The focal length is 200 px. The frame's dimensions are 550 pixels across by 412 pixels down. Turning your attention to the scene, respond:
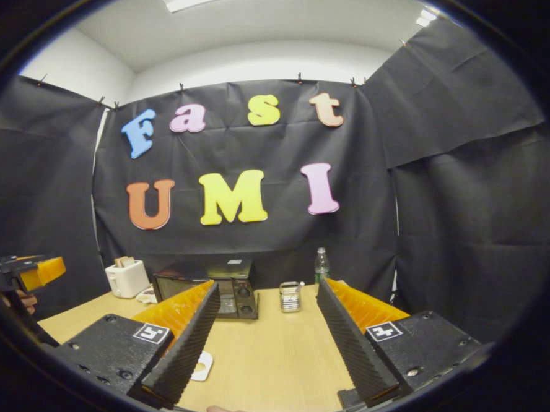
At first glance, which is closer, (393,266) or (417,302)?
(417,302)

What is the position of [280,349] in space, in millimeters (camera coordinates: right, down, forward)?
(20, 441, 404)

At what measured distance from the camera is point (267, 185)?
1.055 metres

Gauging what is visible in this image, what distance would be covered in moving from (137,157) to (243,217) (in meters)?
0.813

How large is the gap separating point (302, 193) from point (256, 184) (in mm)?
251

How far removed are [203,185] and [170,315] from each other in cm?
102.6

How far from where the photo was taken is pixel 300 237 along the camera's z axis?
3.292 ft

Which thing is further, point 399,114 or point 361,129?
point 361,129

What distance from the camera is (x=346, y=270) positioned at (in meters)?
0.988

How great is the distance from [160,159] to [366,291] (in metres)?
1.517

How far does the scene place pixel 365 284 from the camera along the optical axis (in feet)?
3.211

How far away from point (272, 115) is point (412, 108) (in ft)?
2.721

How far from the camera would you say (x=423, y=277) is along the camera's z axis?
0.731 metres

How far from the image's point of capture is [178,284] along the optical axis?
556mm

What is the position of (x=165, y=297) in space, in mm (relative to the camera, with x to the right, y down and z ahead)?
(-384, 372, 555)

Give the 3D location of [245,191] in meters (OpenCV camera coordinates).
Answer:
(-0.156, -0.088, 1.046)

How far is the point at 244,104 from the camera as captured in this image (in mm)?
1095

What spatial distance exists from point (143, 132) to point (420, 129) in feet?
5.302

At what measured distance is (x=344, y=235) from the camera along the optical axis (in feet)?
3.339

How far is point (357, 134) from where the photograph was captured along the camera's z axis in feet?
3.497
